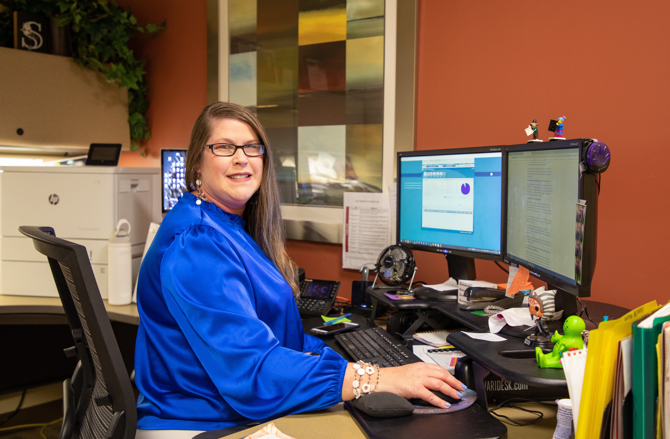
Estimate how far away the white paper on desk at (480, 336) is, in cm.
111.8
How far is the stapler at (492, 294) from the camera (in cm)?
140.1
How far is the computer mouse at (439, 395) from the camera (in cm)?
101.7
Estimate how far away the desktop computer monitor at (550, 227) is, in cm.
114.6
